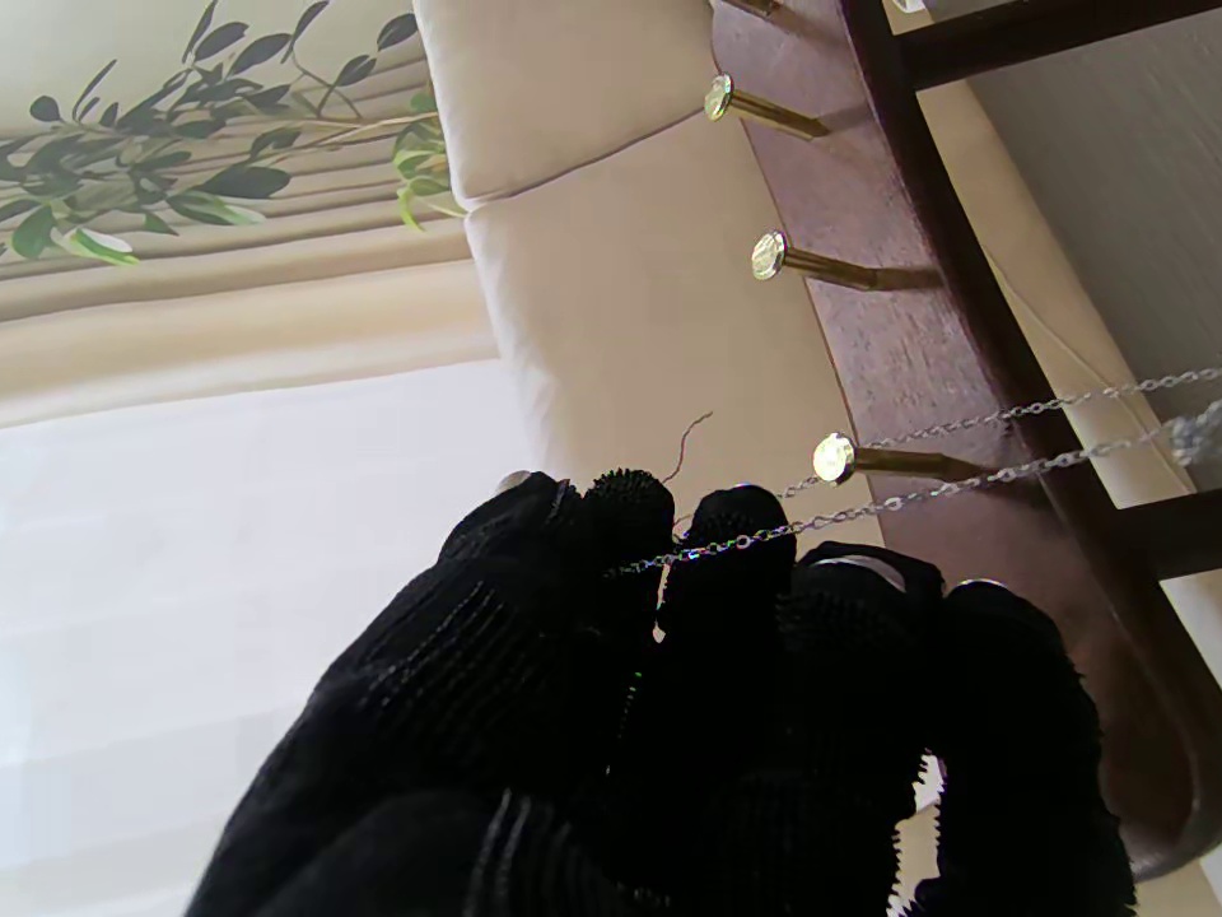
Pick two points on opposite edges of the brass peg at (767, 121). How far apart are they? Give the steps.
True size ≈ 2.6 cm
Opposite edges: (707, 91), (801, 138)
Size in pixels = √((801 - 707)² + (138 - 91)²) = 105 px
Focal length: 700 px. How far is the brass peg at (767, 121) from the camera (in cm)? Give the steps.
Distance = focal length · true size / size in pixels = 700 · 2.6 / 105 = 17.3 cm
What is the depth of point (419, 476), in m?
0.34
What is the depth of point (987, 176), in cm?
39.8
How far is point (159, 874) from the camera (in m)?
0.27
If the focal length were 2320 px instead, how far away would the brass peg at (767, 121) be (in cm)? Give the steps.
Distance = focal length · true size / size in pixels = 2320 · 2.6 / 105 = 57.4 cm
